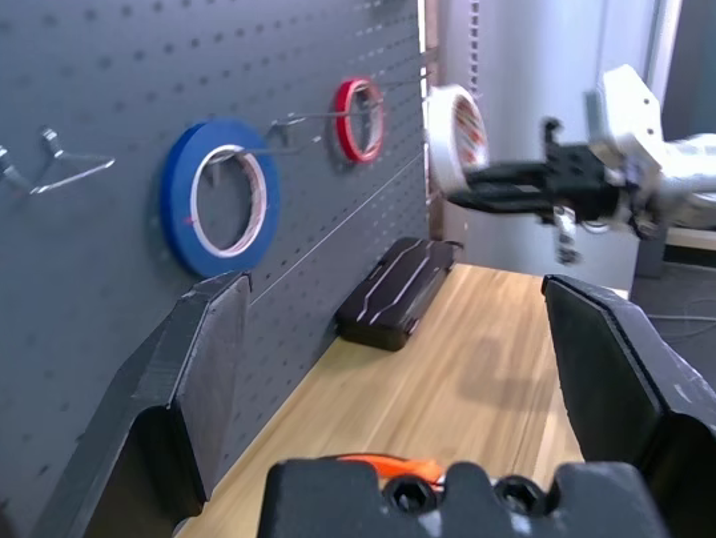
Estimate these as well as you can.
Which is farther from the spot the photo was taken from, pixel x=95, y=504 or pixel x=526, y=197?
pixel x=526, y=197
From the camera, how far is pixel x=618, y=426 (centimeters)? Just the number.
8.9
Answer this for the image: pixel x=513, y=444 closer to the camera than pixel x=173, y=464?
Nope.
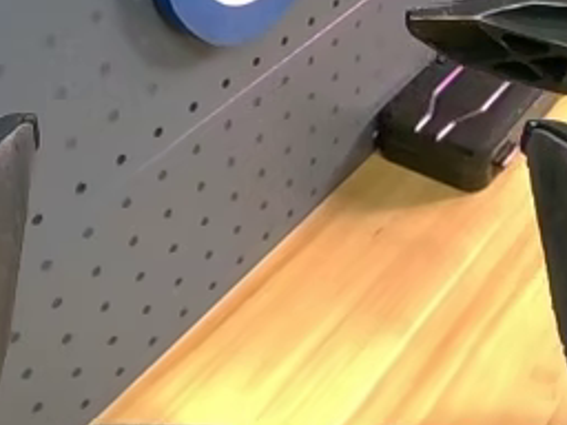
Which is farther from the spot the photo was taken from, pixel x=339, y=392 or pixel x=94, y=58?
pixel x=339, y=392
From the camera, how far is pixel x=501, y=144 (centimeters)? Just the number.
55.0
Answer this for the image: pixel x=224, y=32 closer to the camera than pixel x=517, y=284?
Yep.
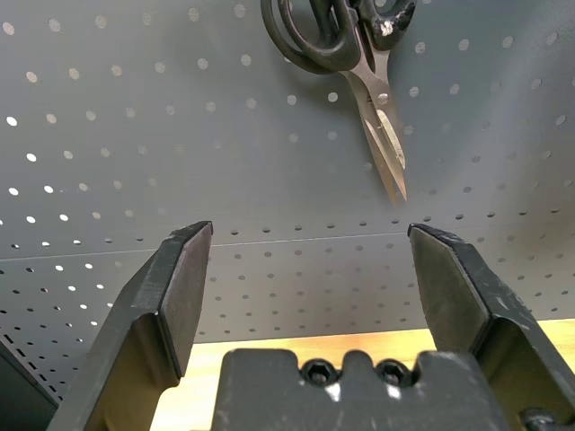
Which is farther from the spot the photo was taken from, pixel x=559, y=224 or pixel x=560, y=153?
pixel x=559, y=224
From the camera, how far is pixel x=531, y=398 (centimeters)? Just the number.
6.9
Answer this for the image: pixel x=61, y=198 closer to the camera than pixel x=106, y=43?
Nope.
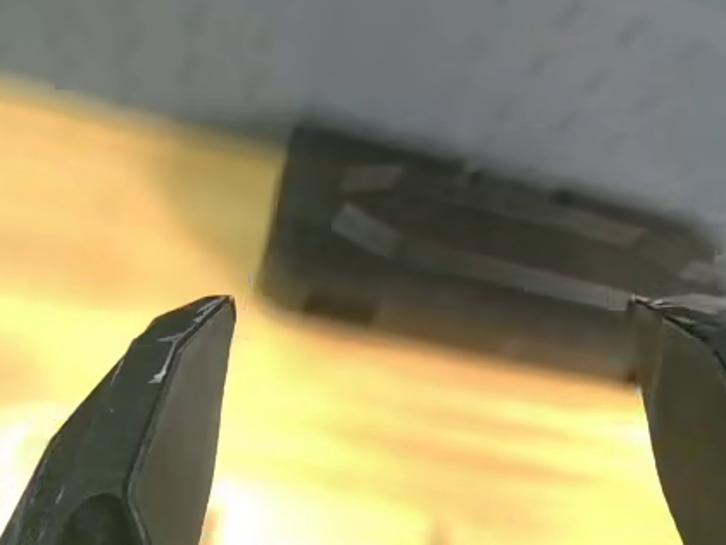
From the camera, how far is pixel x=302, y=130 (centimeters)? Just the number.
26.3
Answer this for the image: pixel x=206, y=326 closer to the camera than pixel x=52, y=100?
Yep.
